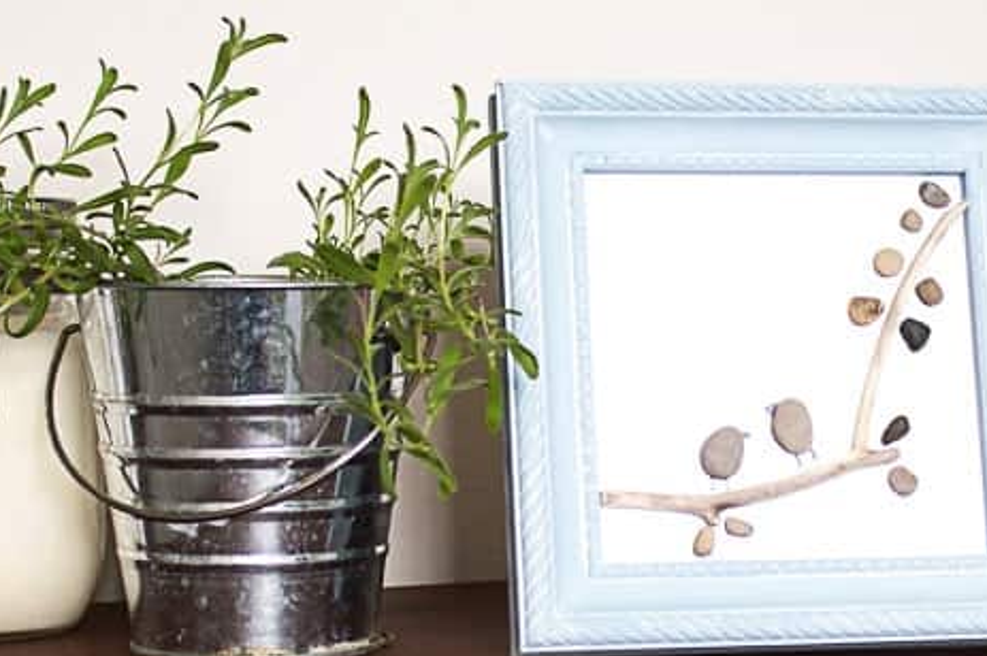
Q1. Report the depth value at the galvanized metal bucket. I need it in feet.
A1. 3.8

